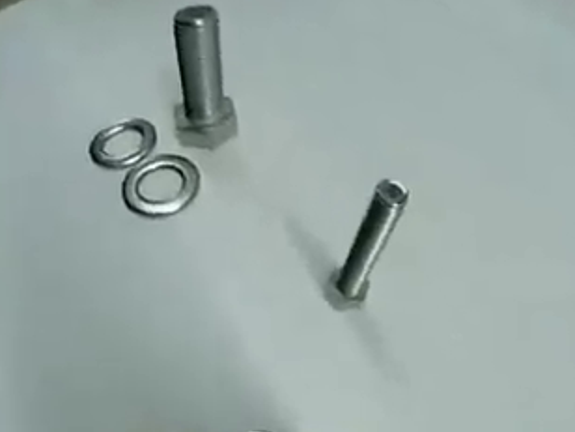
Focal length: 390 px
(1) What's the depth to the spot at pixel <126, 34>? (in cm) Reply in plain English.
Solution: It's about 26.8 centimetres away.
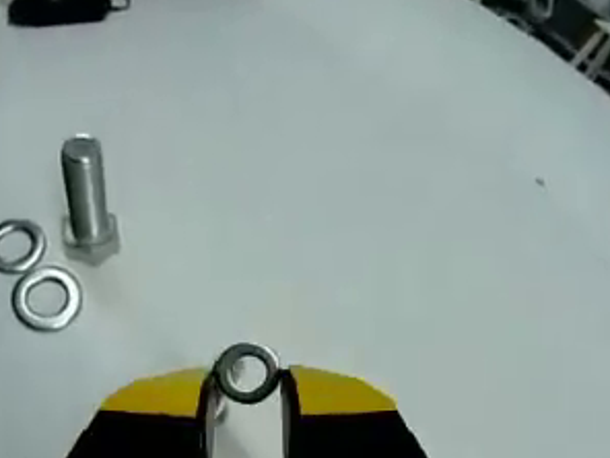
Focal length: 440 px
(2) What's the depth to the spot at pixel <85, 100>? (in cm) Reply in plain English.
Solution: It's about 29.1 centimetres away.
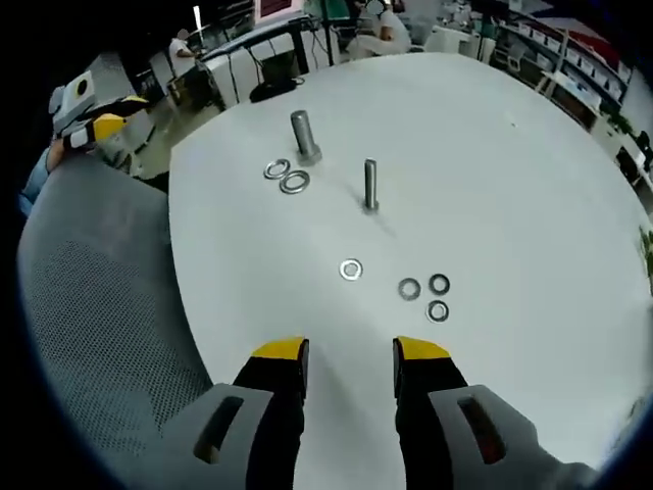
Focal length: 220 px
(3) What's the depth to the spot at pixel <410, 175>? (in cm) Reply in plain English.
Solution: It's about 22.9 centimetres away.
